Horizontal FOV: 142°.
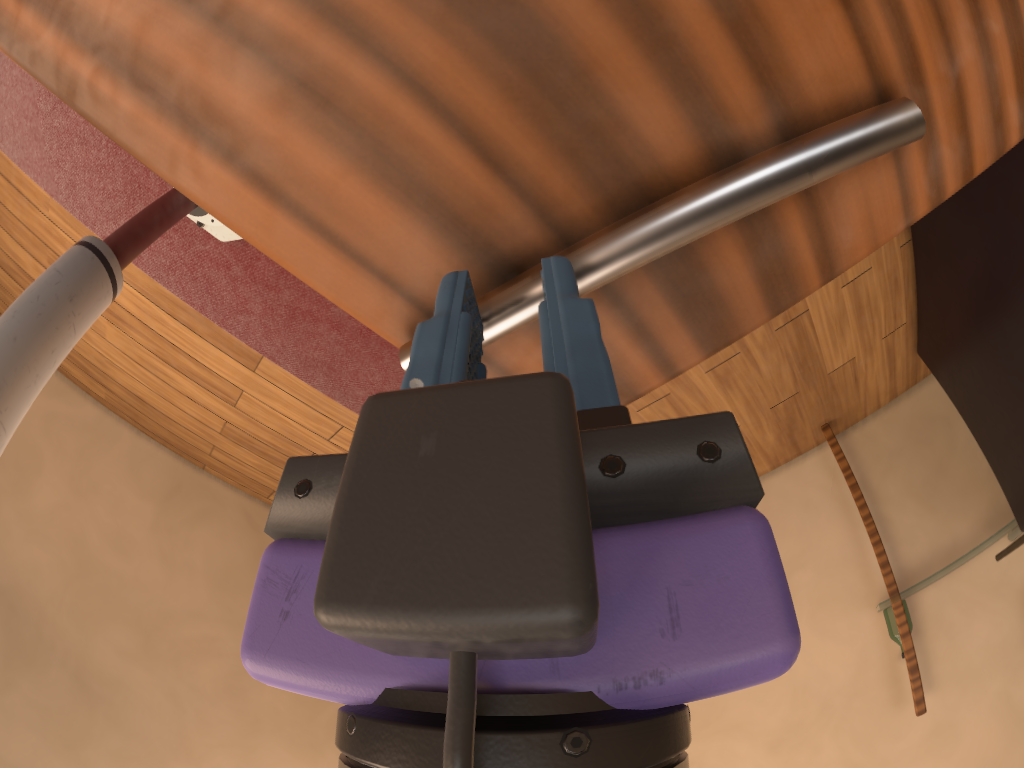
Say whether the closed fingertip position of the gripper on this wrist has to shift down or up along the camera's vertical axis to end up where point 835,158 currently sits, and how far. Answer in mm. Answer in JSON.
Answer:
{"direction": "up", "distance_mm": 50}

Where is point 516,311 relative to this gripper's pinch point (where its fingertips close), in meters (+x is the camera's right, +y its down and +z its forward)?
(0.002, 0.005, 0.006)

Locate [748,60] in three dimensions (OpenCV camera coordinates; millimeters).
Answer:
(85, -116, 99)

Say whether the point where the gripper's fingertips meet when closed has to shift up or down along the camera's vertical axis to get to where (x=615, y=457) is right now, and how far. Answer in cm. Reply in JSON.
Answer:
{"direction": "down", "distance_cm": 4.7}

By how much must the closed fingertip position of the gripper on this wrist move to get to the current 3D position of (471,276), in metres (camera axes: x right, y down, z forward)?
(-0.017, -0.012, 0.017)

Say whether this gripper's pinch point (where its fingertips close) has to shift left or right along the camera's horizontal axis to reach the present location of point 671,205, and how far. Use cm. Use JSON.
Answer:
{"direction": "right", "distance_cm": 5.8}

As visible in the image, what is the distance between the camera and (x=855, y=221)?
0.456 ft

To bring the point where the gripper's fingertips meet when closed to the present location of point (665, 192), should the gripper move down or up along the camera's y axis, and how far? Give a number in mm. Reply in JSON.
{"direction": "up", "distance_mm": 41}

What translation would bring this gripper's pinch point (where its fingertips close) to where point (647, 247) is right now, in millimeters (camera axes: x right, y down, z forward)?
(50, -16, -15)

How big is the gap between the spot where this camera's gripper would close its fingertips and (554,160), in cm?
5.4

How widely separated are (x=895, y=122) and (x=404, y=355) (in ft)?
0.781

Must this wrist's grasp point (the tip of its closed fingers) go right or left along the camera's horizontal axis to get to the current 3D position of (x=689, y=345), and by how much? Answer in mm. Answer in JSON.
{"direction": "right", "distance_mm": 91}

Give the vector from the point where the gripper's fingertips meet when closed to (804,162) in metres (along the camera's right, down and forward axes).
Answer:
(0.107, -0.047, -0.045)

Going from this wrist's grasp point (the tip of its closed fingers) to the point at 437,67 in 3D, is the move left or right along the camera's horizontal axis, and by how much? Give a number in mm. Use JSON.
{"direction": "left", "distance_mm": 25}

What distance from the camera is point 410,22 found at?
9.7 cm

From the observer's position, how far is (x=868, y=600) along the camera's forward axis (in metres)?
1.008

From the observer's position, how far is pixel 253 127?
117 mm

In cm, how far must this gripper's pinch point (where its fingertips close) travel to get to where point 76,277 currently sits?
60.9
